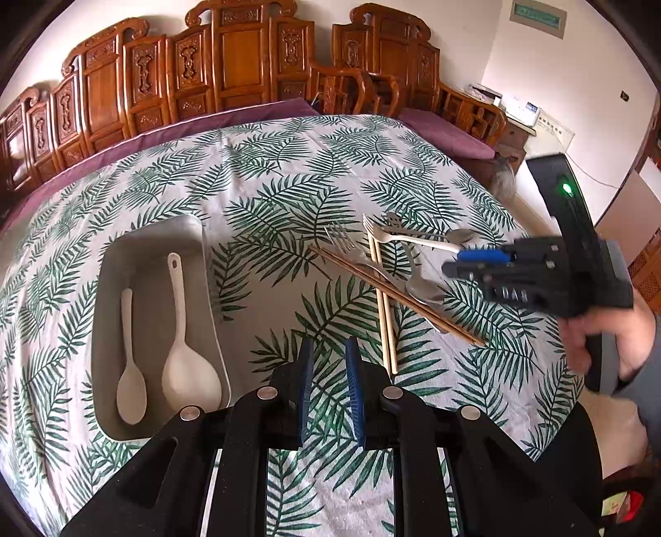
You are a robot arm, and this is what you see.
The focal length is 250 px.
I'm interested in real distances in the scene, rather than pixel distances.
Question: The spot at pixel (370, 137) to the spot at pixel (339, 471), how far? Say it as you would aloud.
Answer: sixty-one centimetres

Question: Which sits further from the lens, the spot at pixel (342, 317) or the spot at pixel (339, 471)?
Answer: the spot at pixel (342, 317)

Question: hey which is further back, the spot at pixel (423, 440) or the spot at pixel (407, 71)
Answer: the spot at pixel (407, 71)

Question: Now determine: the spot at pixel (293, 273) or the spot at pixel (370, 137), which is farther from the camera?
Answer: the spot at pixel (370, 137)

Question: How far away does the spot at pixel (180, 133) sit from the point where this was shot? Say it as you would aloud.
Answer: seventy-three centimetres

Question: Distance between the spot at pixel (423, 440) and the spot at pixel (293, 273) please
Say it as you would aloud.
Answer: twenty-three centimetres

